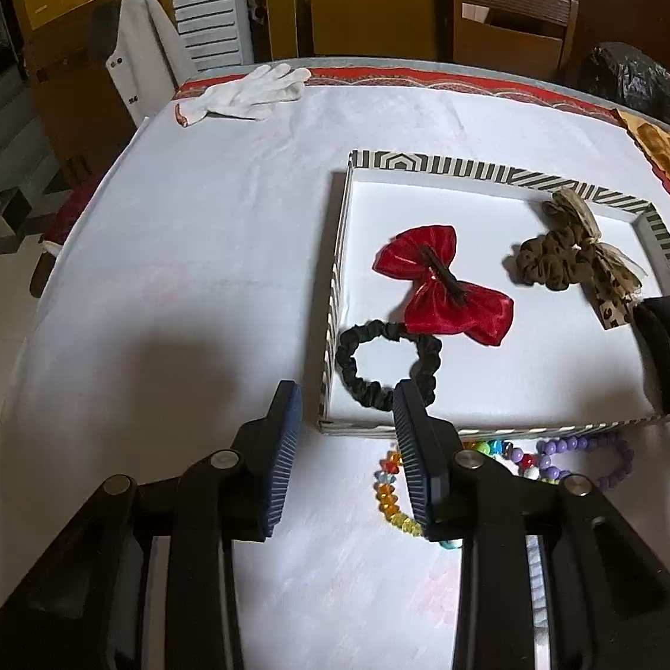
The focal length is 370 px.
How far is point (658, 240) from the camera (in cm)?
27.3
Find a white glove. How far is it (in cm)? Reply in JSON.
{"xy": [251, 95], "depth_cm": 41.4}
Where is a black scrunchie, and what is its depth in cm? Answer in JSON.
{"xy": [366, 392], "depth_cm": 20.9}
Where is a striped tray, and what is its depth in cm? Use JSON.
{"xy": [423, 171], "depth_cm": 30.3}
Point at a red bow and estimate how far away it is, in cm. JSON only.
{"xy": [442, 307], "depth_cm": 23.0}
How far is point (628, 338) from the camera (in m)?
0.237
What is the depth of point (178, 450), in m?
0.194
